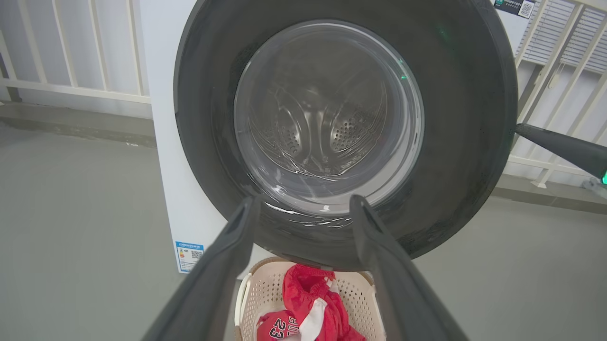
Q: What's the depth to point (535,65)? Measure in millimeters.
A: 1304 millimeters
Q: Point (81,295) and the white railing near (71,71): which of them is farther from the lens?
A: The white railing near (71,71)
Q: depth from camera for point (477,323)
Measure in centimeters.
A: 66.5 centimeters
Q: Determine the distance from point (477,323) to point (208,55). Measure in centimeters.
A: 95.5 centimeters
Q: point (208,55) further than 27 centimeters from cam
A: Yes
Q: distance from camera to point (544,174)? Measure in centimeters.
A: 149.1 centimeters
